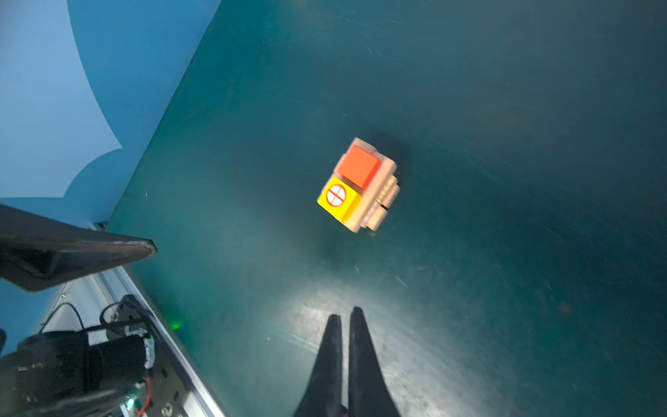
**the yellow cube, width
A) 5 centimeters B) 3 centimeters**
B) 3 centimeters

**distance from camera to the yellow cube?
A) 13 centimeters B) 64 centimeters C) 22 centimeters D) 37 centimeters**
C) 22 centimeters

